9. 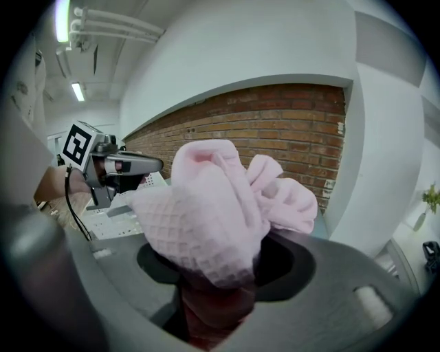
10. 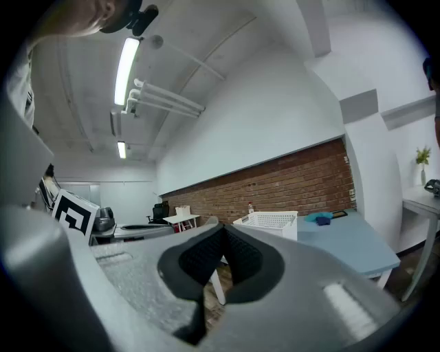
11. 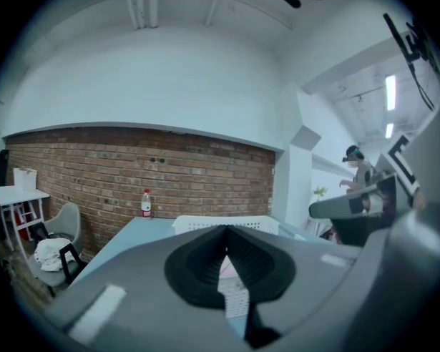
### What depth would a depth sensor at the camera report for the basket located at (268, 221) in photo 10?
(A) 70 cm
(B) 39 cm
A

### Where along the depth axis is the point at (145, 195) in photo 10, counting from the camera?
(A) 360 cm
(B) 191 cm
A

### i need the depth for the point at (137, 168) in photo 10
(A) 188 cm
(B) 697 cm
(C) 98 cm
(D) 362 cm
D

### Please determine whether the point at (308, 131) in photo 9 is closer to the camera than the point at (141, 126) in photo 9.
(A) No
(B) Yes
B

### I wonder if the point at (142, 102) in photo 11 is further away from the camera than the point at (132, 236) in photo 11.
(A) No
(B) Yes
B

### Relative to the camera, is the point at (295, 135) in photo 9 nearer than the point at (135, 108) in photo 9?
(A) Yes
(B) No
A

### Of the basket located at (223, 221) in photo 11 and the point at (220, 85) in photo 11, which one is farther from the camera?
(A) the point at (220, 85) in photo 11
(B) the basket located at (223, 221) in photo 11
A

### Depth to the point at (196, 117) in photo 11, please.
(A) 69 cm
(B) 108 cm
A

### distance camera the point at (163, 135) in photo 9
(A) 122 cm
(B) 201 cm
A

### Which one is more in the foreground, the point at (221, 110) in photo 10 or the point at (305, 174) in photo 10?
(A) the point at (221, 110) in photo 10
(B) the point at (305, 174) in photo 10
B

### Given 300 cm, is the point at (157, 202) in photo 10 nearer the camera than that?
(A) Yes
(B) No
B

